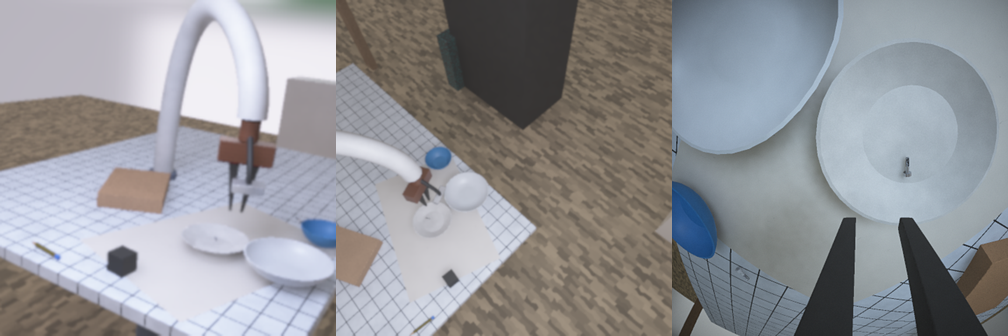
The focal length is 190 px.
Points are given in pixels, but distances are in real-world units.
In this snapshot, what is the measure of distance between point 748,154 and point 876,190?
0.124 m

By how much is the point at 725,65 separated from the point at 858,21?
0.119m

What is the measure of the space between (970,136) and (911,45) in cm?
9.1

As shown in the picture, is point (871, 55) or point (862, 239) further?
point (862, 239)

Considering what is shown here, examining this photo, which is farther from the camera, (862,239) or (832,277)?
(862,239)

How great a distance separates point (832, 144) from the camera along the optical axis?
135 millimetres

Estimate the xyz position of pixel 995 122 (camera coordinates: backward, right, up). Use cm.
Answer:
(-11.2, 12.7, 3.8)

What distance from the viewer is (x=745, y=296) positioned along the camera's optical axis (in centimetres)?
29.3

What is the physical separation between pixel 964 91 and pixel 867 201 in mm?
122

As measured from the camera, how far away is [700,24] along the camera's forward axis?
10.4cm

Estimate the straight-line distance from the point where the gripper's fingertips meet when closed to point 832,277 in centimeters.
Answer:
3.9

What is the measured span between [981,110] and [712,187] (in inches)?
11.05

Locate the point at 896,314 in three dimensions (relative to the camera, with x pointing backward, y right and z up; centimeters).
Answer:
(-28.4, 10.9, -29.7)

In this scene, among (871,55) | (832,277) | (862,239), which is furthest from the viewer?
(862,239)

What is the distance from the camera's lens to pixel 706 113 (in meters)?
0.133

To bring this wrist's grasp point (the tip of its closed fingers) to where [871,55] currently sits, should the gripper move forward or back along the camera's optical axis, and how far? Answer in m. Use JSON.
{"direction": "forward", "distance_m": 0.022}

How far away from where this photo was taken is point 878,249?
0.657ft

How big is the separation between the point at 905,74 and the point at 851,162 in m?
0.080

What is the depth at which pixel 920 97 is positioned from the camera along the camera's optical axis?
130 mm

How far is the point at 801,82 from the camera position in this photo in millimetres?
115

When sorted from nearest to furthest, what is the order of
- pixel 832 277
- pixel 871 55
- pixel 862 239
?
pixel 832 277 → pixel 871 55 → pixel 862 239

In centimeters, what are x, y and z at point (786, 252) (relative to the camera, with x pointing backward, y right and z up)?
(-21.3, -6.8, -10.6)

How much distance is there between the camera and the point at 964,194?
142 millimetres

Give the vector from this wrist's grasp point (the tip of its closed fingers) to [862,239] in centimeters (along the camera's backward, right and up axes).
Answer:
(-11.3, 0.7, -5.4)

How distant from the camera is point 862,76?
116 mm
